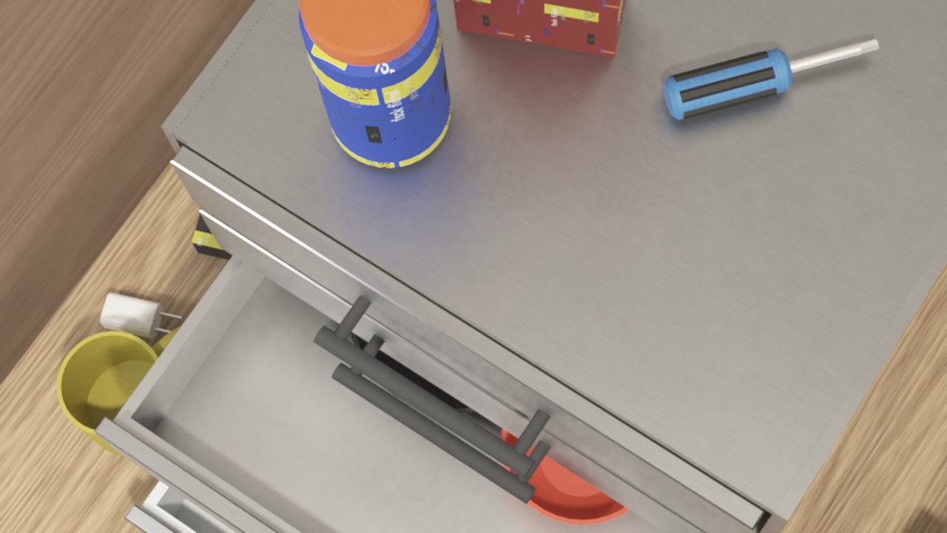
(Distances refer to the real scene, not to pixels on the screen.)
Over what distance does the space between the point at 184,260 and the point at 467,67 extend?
1.595 feet

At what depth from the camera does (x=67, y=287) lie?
87.25 inches

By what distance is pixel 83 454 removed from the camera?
1.36 metres

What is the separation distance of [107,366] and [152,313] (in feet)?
0.17

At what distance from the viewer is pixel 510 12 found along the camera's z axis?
3.129 ft

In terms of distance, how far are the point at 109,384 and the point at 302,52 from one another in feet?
1.55

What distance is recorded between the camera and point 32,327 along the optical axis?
220.3 cm

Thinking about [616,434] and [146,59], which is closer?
[616,434]

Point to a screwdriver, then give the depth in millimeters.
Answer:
(743, 79), 949 millimeters

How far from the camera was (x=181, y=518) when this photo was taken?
133.4 centimetres

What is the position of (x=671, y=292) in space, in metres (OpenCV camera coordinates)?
(0.103, 0.013, 0.942)

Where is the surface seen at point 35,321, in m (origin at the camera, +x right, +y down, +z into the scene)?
(-0.533, 0.067, 2.205)

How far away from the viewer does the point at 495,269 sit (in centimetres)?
95.0

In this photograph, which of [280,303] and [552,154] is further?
[280,303]

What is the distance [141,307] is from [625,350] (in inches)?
21.60

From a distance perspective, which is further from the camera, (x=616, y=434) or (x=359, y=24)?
(x=616, y=434)

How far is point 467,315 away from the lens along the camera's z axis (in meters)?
0.94

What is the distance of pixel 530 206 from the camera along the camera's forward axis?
3.146 feet
